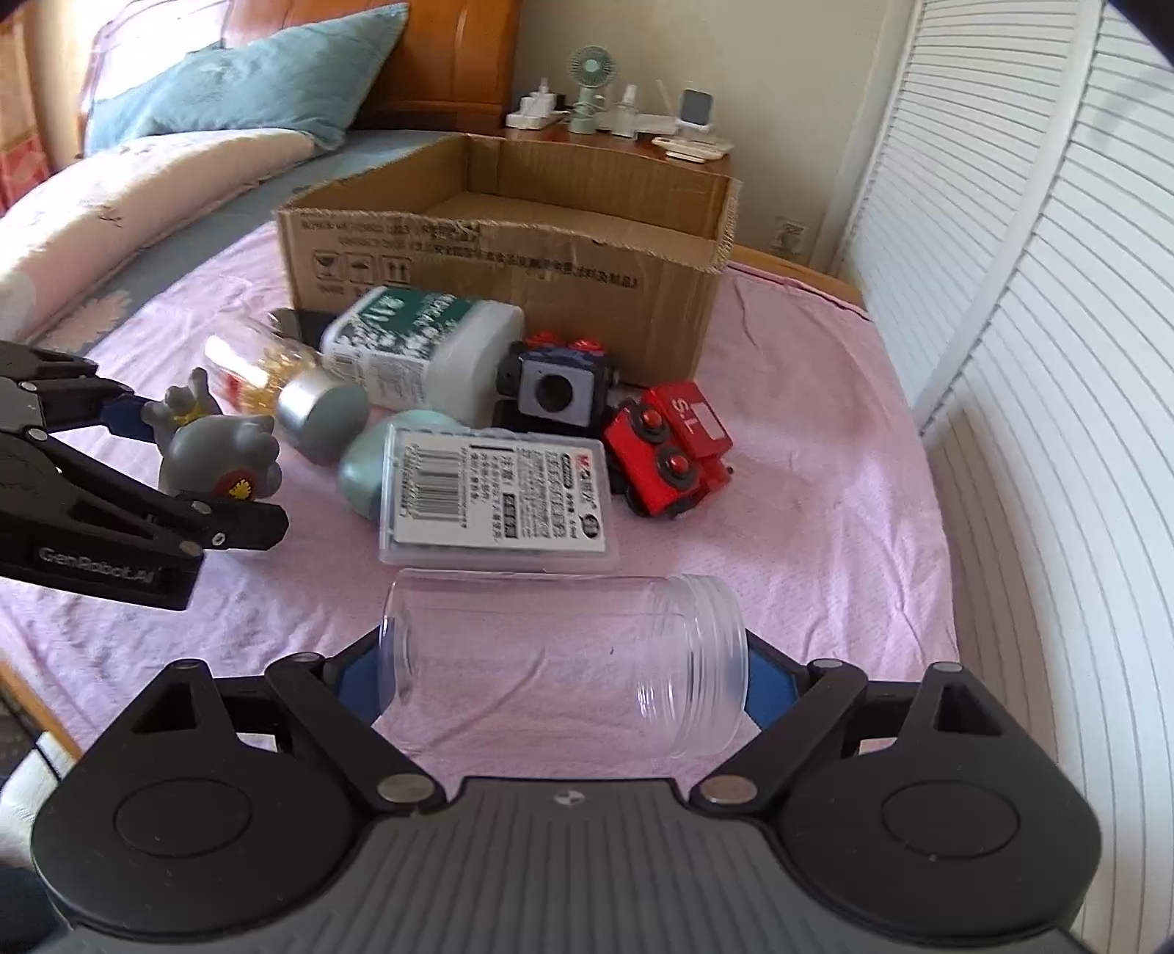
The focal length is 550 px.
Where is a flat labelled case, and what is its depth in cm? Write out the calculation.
Position in the image: (500, 492)
Endpoints: (381, 496), (608, 501)
Apparent size = √((608 - 381)² + (501 - 496)²) = 227 px
True size ≈ 8.6 cm
Distance from the camera = focal length × true size / apparent size = 550 × 8.6 / 227 = 20.8 cm
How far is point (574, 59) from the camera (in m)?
0.862
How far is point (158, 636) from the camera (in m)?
0.164
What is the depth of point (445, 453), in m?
0.201
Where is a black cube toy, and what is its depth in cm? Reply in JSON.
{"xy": [558, 381], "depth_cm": 23.0}
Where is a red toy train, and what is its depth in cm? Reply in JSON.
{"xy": [672, 448], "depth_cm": 21.7}
